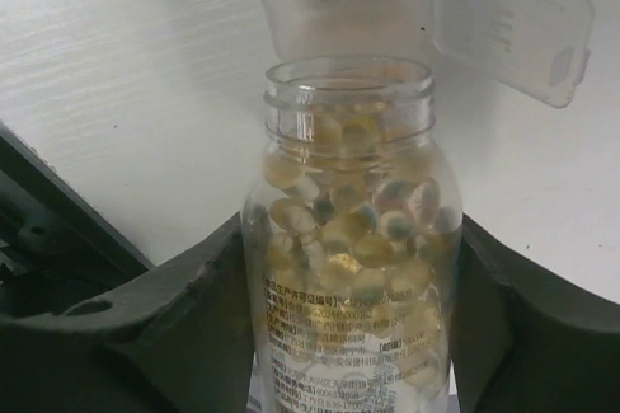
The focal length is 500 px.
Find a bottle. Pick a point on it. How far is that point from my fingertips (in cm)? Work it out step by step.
Where the fingertips would meet: pixel (354, 211), depth ≈ 14.9 cm
Bottle: pixel (352, 211), depth ≈ 9.7 cm
Forward = object depth - fingertip depth = 9.7 - 14.9 = -5.2 cm
Right of the fingertips ≈ 0.0 cm
Down from the fingertips ≈ -0.6 cm
Straight-line distance = √(forward² + right² + down²) = √((-5.2)² + 0.0² + (-0.6)²) = 5.2 cm
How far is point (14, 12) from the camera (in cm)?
14.1
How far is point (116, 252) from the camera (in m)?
0.24
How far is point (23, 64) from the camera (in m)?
0.15
